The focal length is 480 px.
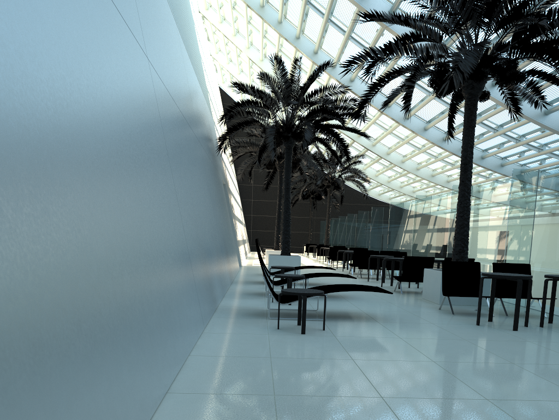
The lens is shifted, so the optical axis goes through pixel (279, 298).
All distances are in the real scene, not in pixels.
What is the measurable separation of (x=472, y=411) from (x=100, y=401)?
2.51 m

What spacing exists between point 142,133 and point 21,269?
3.07m

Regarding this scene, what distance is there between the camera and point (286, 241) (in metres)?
15.2

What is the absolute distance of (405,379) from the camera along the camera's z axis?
4117 mm

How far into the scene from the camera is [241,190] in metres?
39.1

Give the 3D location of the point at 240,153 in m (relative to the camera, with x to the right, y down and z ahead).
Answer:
(-1.73, -6.44, 21.11)

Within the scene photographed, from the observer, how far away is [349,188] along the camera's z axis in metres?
39.4

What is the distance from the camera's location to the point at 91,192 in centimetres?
271

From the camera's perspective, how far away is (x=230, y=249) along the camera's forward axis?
13.9 metres

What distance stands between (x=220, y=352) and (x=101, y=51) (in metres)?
2.81

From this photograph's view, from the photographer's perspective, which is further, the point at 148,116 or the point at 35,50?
the point at 148,116

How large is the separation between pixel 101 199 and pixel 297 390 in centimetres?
198

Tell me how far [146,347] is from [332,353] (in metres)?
2.30

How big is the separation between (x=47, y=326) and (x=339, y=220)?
27.7 m

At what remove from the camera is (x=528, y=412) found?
3.42 metres

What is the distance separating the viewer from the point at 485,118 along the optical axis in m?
17.1

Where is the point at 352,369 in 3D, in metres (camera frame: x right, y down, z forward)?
(0.67, 0.65, 4.37)

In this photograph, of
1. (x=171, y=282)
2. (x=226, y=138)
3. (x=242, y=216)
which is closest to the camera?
(x=171, y=282)

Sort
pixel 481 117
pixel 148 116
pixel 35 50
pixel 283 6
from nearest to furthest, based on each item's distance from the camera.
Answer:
pixel 35 50 → pixel 148 116 → pixel 481 117 → pixel 283 6

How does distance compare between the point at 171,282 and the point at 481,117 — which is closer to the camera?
the point at 171,282

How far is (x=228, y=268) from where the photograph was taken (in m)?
11.9

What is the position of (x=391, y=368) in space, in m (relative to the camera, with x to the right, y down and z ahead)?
(1.05, 0.65, 4.48)

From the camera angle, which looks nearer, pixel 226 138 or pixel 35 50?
pixel 35 50
